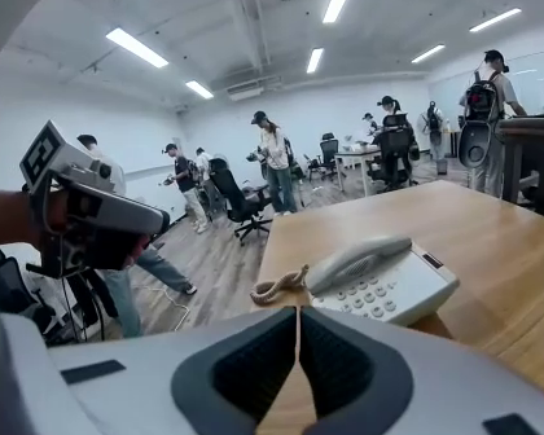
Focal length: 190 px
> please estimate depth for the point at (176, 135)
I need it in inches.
192.9 in.
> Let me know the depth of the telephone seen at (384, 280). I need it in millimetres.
260 mm.
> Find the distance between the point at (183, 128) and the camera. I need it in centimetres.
517.3 cm.
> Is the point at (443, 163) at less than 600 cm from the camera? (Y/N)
Y.
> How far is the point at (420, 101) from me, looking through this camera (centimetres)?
417.9 cm.
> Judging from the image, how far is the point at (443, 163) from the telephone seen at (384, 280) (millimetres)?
4371 mm.
